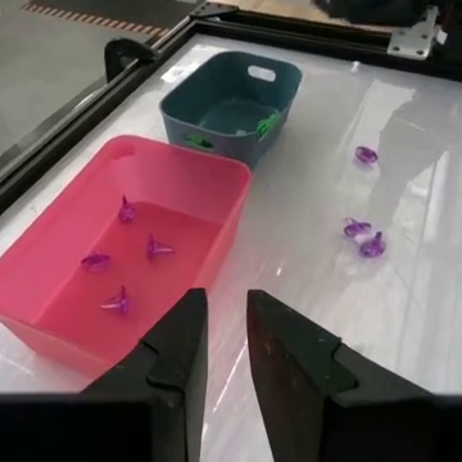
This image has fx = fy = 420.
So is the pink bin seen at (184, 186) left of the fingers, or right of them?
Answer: left
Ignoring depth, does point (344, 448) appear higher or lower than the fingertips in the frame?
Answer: lower
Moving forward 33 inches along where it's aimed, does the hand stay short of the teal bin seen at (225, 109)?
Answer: nope
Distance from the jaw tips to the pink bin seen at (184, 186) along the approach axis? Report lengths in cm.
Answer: 25.7 centimeters
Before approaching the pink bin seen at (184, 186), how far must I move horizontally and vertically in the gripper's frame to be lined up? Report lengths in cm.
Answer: left: 1.6 centimeters and down: 2.9 centimeters
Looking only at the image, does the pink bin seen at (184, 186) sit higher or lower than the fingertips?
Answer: higher
